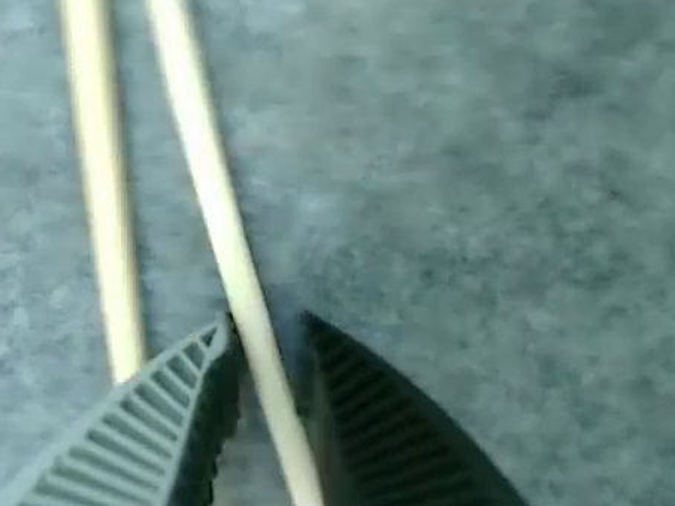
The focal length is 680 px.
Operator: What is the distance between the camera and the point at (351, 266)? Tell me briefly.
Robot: In camera coordinates, the point at (351, 266) has a depth of 139 mm.
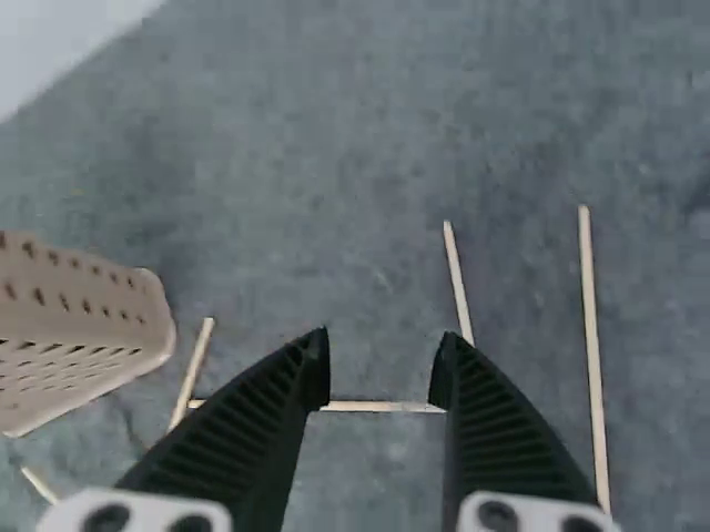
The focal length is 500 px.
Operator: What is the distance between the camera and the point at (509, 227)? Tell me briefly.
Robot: In camera coordinates, the point at (509, 227) has a depth of 307 mm.
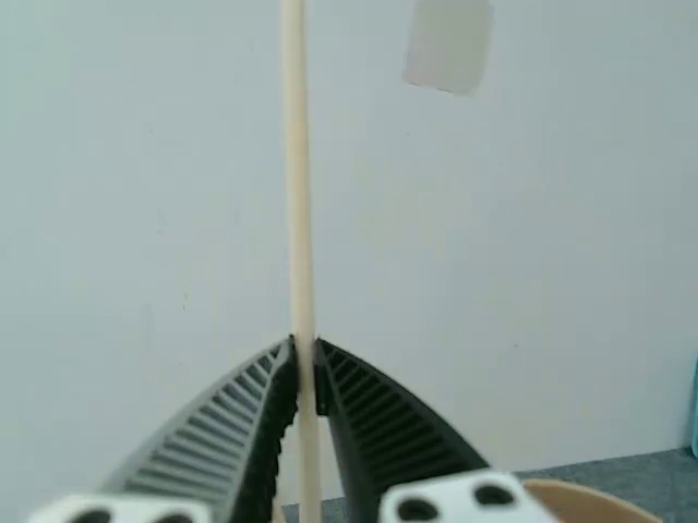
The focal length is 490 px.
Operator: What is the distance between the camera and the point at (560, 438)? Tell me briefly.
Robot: In camera coordinates, the point at (560, 438) has a depth of 434 mm.
